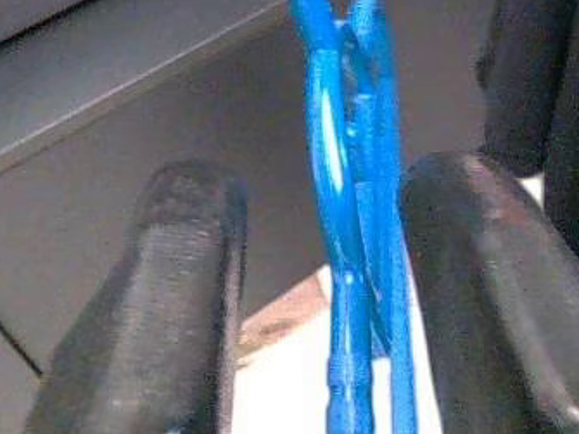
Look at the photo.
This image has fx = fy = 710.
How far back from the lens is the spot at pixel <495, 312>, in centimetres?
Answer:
Roughly 6.5 cm.
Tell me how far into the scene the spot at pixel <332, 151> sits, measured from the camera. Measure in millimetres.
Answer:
Roughly 114 mm.
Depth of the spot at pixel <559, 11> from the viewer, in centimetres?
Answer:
Roughly 43.9 cm.
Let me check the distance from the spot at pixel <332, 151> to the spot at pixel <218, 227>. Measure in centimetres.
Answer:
Roughly 4.2 cm.
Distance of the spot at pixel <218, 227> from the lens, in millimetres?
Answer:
Roughly 76 mm.
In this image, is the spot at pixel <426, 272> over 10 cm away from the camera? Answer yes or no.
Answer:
No.
